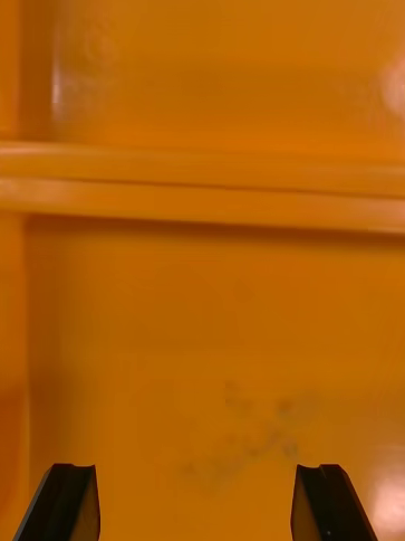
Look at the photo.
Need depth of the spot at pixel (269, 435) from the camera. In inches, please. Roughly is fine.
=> 11
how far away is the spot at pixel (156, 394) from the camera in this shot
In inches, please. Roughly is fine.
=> 11
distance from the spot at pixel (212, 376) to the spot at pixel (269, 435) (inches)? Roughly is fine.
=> 2
